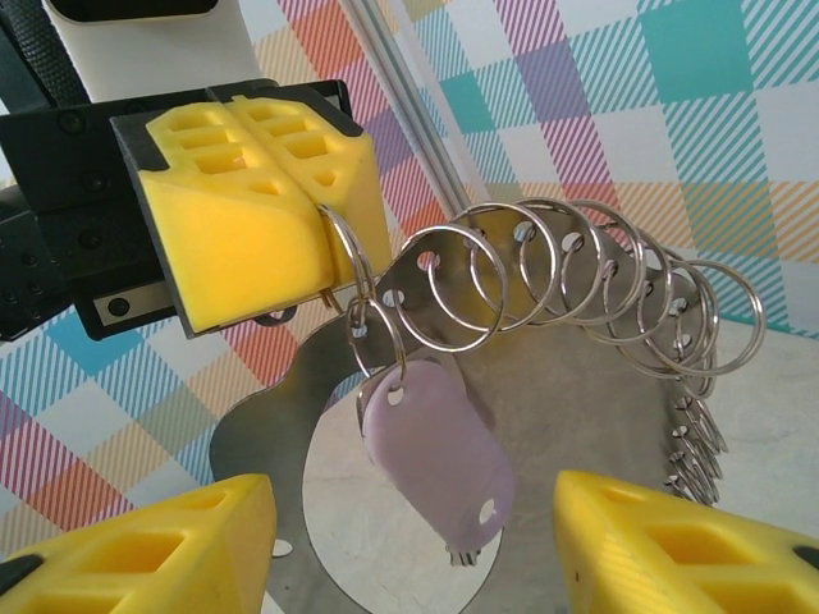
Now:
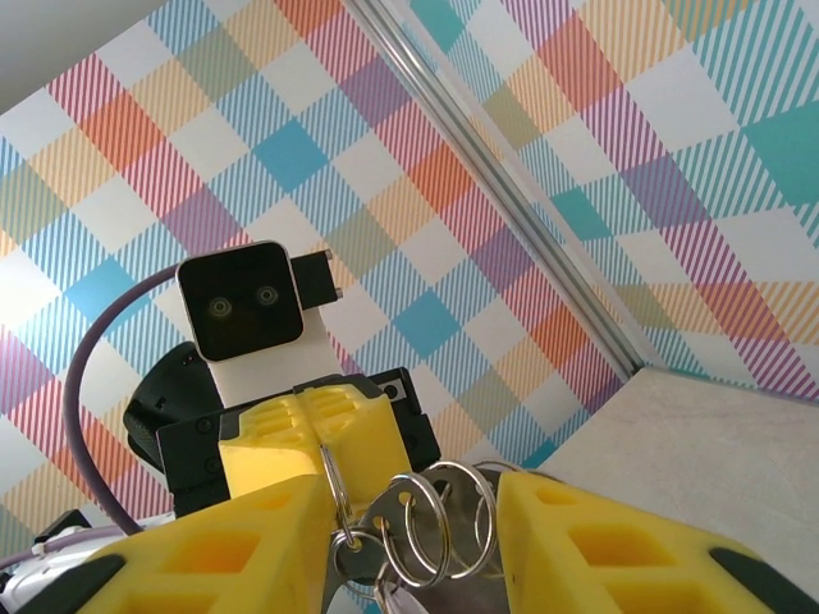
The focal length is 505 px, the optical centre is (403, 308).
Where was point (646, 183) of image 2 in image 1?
[539, 71]
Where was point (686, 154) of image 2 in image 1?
[583, 40]
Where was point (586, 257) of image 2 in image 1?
[465, 153]
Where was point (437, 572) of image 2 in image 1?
moved
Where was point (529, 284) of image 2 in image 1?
[405, 175]
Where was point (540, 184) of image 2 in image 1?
[432, 66]
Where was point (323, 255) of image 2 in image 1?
moved
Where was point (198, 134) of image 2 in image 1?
out of view
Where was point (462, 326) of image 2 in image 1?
hidden
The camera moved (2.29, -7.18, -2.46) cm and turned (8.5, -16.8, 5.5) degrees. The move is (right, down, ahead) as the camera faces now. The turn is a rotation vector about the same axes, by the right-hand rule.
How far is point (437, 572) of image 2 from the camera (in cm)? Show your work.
Same point in image 1: it moved, so can't triangulate
Depth by eye: about 10.5 cm
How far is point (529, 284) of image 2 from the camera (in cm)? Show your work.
Same point in image 1: (405, 175)
Lens distortion: small
Corrected for the turn = (405, 175) rotated by (-8.5, 16.8, -5.5) degrees = (546, 242)
Disparity in y = 242 - 284 = -42 px
Pixels from centre = 242 - 308 = -66 px
Depth = (focal length * move down - pixels from centre * move ahead) / disparity = (505 * (-7.18) - (-66) * (-2.46)) / (-42) = (-3625.9 - 162.36) / (-42) = -3788.26 / (-42) = 90.2 cm
